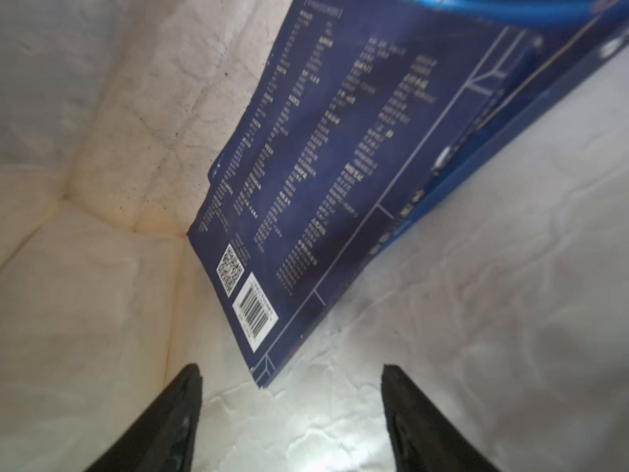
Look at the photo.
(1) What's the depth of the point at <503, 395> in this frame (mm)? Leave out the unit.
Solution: 102
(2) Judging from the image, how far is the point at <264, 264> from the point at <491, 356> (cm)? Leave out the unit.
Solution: 11.4
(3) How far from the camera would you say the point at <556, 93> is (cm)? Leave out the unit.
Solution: 9.7
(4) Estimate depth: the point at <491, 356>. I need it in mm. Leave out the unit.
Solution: 104
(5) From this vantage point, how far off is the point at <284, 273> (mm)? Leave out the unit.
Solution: 151
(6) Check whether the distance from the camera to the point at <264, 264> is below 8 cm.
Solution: no
